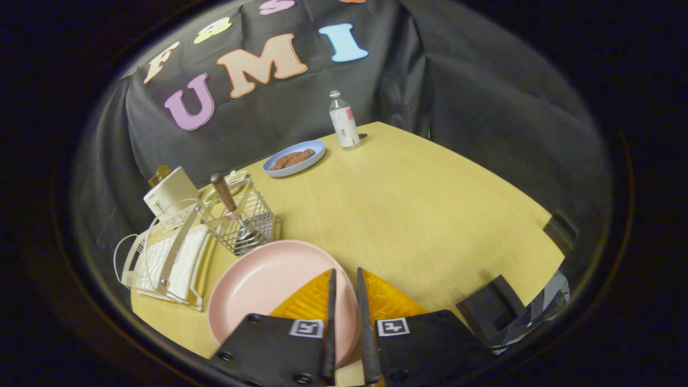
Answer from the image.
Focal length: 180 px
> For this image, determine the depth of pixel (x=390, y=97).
roughly 73.0 cm
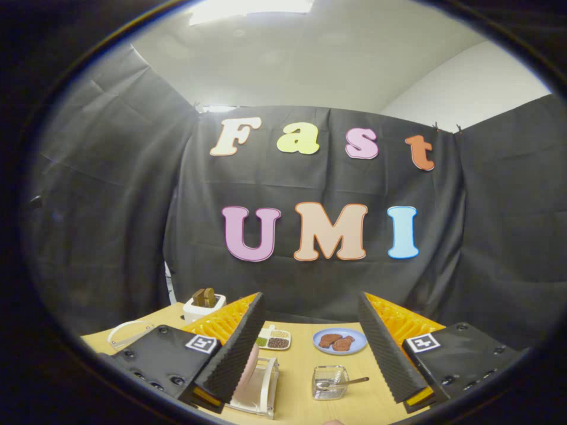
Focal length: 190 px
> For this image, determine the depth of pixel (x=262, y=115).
roughly 120.1 cm
